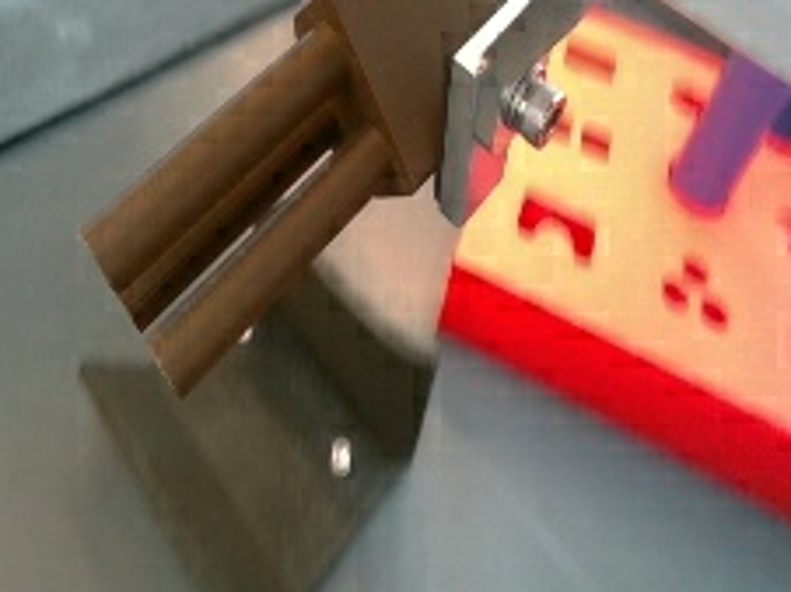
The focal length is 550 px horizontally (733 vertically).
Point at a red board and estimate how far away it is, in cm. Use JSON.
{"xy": [708, 341], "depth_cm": 27.1}
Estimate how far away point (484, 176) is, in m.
0.122
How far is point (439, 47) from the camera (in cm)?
12.4
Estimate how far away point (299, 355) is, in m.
0.292
